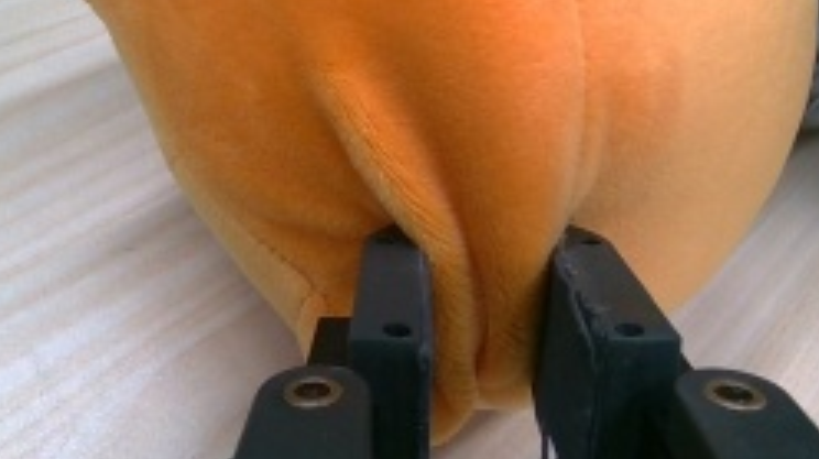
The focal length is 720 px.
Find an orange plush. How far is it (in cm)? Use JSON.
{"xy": [463, 44], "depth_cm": 8.1}
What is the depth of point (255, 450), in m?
0.062
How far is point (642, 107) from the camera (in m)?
0.104
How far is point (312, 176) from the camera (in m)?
0.095
